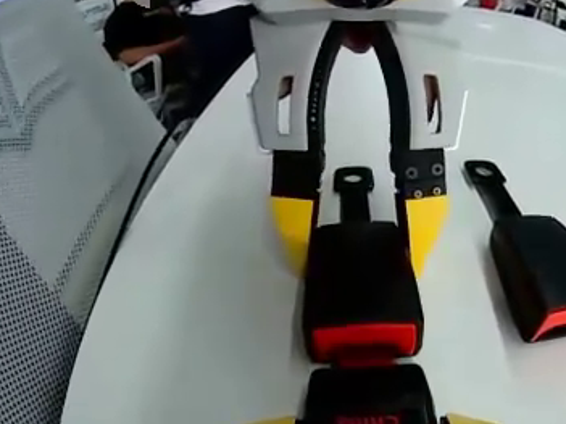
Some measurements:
Question: The spot at pixel <271, 281> and the spot at pixel <349, 120>: how much farther off is the second one?
Answer: It's 14.2 cm farther away.

Question: The spot at pixel <128, 289> and the spot at pixel <97, 152>: how much farther off is the second one?
Answer: It's 6.3 cm farther away.

Question: The spot at pixel <415, 286> and the spot at pixel <453, 247>: how much farther off is the second one?
Answer: It's 4.3 cm farther away.

Question: Estimate how far from the lens the spot at pixel <436, 186> is.
Answer: Estimated at 15.3 cm.

Question: what's the real distance the spot at pixel <453, 247> to the spot at pixel <436, 186>
Answer: Close to 5.0 cm.

Question: Please compute the straight-line distance between the spot at pixel <128, 289> and the spot at pixel <97, 152>.
Answer: I get 13.4 cm.

Question: What is the Euclidean distance between the spot at pixel <271, 281> and the spot at pixel <415, 286>?
Answer: About 8.0 cm.

